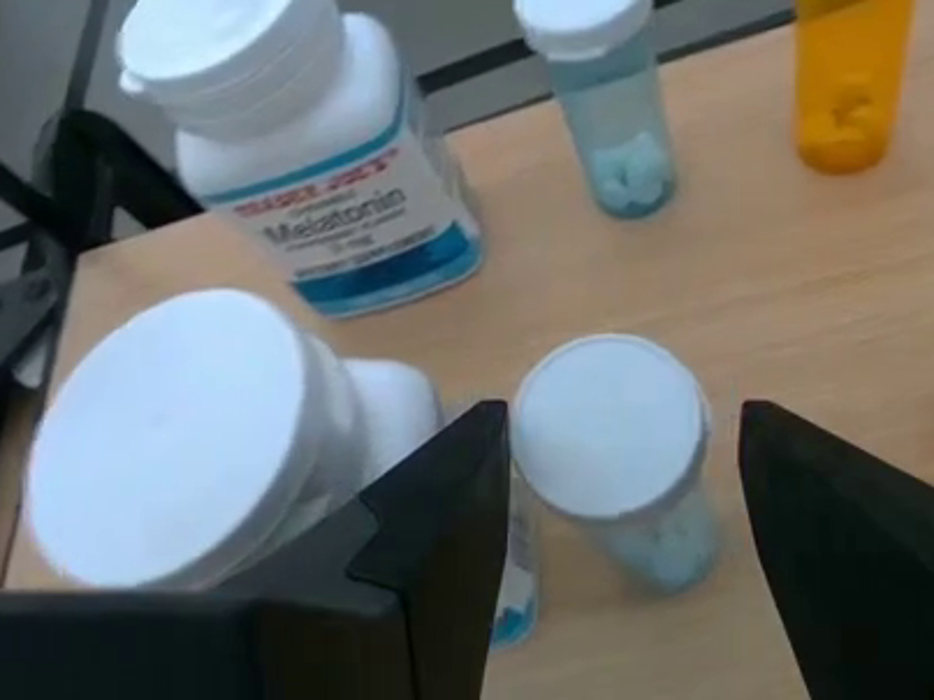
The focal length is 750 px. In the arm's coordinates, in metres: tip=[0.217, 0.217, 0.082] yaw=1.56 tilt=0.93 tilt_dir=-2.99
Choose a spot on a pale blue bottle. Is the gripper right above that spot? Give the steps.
Pale blue bottle: pixel (615, 460)
Going straight down, the gripper lands at: (620, 440)
Gap right in the picture ≈ 0.001 m
Gap up in the picture ≈ -0.007 m
Picture right, in the arm's axes = (cos(yaw), sin(yaw)) = (cos(1.56), sin(1.56)) = (0.011, 1.000)
Picture up, in the arm's axes = (-sin(yaw), cos(yaw)) = (-1.000, 0.011)
Move = gap right * picture right + gap up * picture up = 0.001 * (0.011, 1.000) + (-0.007) * (-1.000, 0.011) = (0.007, 0.001) m
New position = tip + move = (0.217, 0.217) + (0.007, 0.001) = (0.224, 0.218) m
Length of the move = sqrt(0.007^2 + 0.001^2) = 0.007 m
Lined up (within 0.02 m)? 0.007 < 0.02, so yes
